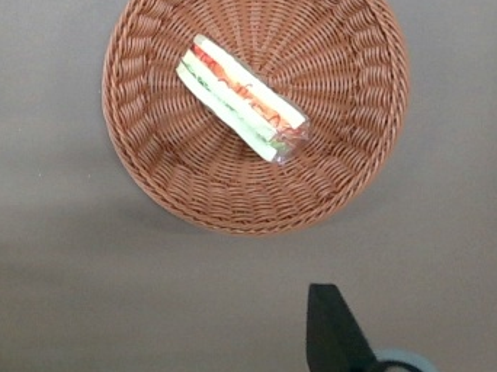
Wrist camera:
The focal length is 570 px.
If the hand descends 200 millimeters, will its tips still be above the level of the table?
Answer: yes
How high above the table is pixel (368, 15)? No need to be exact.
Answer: around 44 millimeters
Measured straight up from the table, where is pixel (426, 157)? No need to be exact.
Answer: around 0 millimeters
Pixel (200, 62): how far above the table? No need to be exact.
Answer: around 44 millimeters
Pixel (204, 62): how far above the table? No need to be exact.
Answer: around 46 millimeters
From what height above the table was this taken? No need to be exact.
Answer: around 595 millimeters
